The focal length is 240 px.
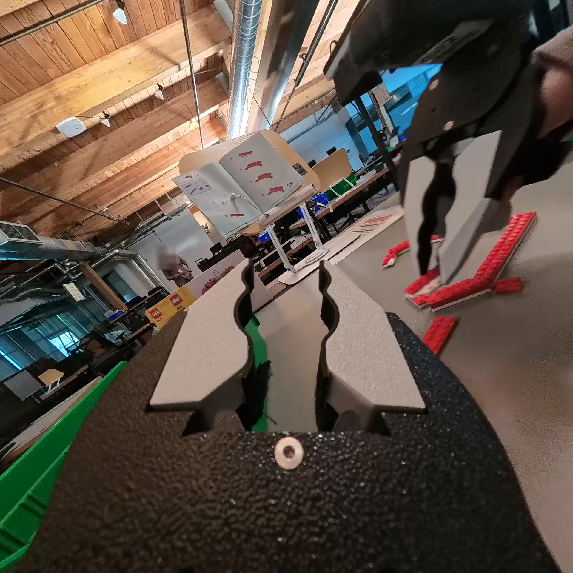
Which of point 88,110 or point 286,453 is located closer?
point 286,453

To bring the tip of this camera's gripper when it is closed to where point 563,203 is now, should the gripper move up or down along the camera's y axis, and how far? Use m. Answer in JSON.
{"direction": "up", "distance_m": 0.073}

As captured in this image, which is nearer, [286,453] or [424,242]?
[286,453]

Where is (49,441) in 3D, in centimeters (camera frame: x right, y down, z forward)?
(-23.4, 15.3, 23.8)

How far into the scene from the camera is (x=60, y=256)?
4552 millimetres

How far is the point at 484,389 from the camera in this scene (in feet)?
0.478

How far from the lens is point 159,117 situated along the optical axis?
3.936m

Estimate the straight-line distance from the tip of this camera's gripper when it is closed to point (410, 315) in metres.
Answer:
0.160

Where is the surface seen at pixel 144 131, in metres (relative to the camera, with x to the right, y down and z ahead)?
(-2.299, -2.522, 3.903)

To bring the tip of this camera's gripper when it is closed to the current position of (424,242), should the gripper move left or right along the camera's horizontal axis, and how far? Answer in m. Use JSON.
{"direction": "right", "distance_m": 0.114}

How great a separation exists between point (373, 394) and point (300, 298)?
40.1 cm

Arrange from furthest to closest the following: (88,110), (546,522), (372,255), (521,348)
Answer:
(88,110) > (372,255) > (521,348) > (546,522)

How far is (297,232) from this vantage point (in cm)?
286.3

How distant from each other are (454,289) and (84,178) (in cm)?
515.6

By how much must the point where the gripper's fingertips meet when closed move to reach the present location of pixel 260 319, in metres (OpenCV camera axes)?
(-0.053, 0.084, 0.344)

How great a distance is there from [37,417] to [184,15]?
444.1cm

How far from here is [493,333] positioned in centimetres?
17.3

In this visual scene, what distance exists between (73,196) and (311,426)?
5.962 m

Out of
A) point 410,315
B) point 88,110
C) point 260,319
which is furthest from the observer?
point 88,110

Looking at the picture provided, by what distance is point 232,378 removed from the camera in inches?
2.70

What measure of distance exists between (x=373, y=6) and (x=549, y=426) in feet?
0.767

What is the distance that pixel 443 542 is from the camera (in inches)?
1.54

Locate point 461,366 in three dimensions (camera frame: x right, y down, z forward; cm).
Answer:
(12.1, 5.5, 16.6)

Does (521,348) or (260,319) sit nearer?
(521,348)

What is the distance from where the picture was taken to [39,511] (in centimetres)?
20.0

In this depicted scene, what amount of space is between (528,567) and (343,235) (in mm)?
721

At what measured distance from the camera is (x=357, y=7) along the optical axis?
520mm
